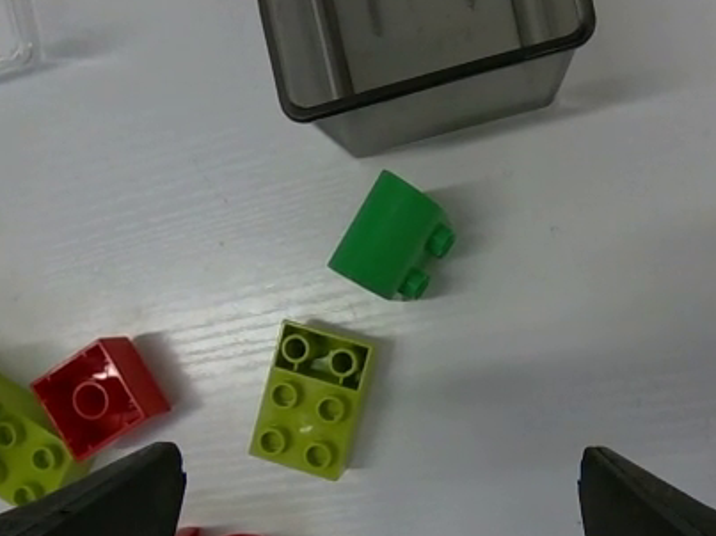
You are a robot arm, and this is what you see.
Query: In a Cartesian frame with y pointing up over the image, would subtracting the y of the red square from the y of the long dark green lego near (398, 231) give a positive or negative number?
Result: Positive.
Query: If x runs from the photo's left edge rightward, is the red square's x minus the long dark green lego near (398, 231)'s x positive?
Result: No.
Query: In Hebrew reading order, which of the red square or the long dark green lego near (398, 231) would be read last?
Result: The red square.
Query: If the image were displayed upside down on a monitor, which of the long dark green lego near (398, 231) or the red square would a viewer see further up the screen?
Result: The red square.
